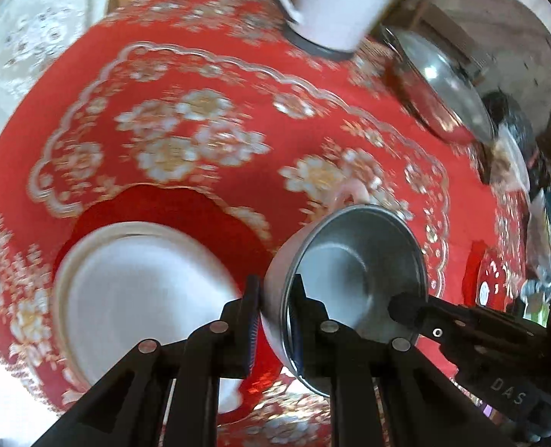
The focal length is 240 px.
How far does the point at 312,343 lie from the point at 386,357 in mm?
27

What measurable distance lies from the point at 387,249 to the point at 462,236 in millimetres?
289

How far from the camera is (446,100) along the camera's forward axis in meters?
0.347

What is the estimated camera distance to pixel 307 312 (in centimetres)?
8.8

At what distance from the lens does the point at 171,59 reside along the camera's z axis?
0.795ft

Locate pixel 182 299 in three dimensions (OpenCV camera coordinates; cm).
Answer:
(-6.4, 5.3, 14.9)

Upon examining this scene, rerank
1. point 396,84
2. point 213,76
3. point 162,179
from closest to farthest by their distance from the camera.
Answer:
point 162,179
point 213,76
point 396,84

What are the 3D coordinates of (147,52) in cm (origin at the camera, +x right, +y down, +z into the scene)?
(-18.6, -25.0, 23.7)

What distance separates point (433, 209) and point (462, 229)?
0.086m

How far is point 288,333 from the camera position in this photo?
9.2cm

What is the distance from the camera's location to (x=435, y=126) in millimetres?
305

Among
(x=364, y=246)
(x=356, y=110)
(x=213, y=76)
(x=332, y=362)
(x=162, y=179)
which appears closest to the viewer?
(x=332, y=362)

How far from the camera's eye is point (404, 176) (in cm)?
28.4

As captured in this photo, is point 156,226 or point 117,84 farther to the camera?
point 117,84

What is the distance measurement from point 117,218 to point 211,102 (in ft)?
0.556

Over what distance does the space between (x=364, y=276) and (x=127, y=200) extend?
17.9 centimetres

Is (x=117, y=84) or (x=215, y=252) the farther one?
(x=117, y=84)

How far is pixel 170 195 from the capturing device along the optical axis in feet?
0.525

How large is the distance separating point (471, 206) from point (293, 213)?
356mm

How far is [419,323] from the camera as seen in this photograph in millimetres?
105

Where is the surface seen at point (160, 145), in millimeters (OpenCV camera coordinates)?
(-119, -80, 213)

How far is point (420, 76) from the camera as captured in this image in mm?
247

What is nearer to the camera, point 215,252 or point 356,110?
point 215,252
